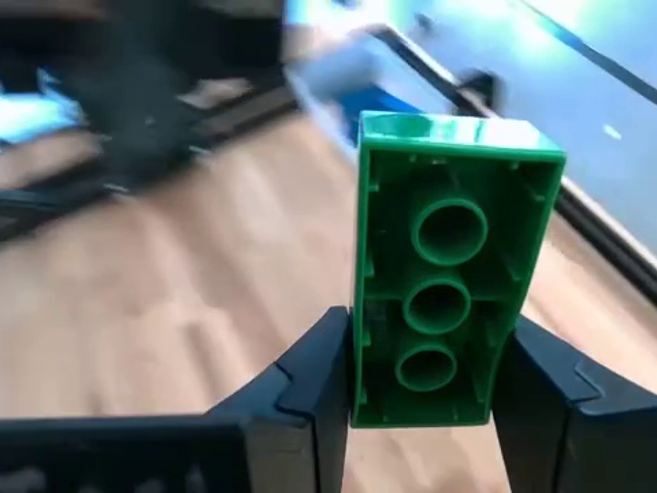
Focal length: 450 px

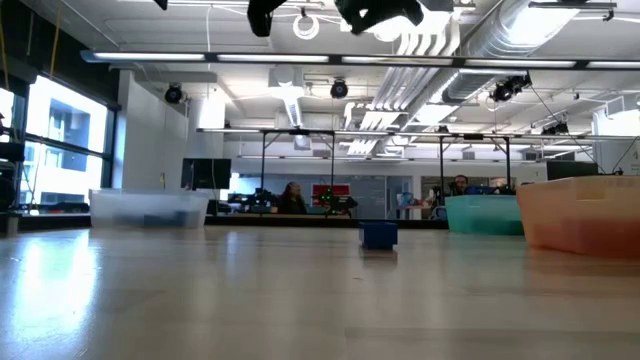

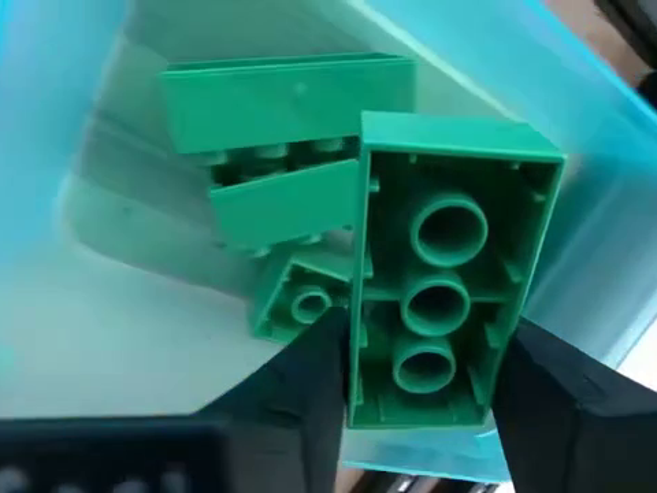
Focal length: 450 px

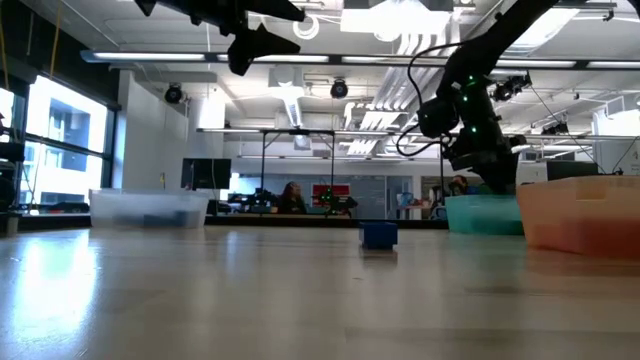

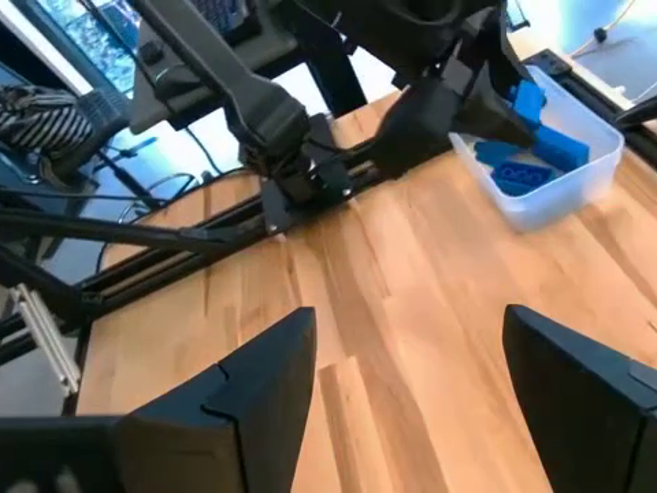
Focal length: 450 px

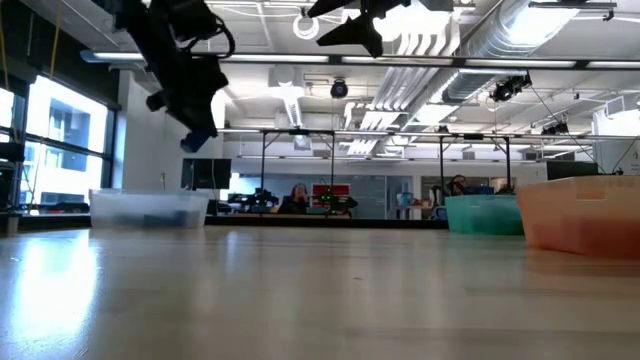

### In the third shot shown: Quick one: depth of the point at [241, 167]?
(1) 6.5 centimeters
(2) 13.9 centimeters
2

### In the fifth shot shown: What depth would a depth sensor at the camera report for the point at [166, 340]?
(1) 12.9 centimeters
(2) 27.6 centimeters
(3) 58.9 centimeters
3

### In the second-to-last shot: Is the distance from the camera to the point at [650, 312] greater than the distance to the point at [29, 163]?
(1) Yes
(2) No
2

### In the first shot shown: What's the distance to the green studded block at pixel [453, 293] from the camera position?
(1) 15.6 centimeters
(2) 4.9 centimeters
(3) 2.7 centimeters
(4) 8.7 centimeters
4

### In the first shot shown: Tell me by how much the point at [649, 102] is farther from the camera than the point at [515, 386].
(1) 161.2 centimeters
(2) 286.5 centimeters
1

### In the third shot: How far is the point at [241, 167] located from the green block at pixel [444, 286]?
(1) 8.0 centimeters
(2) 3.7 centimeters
1

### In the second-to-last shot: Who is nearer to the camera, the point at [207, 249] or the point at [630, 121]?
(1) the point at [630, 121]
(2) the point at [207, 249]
1

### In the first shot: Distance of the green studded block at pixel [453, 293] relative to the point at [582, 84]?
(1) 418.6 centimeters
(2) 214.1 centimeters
2

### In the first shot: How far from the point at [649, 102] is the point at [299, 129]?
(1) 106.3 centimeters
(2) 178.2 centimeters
2

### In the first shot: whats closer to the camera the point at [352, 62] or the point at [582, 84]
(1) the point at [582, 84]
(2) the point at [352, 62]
2

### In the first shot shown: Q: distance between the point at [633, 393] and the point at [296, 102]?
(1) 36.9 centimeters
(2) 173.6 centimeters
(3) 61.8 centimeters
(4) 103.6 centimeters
3

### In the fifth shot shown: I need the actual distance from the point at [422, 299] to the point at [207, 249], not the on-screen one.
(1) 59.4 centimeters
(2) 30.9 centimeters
2

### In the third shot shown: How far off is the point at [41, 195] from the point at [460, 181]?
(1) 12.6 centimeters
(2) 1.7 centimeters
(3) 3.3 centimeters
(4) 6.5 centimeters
1

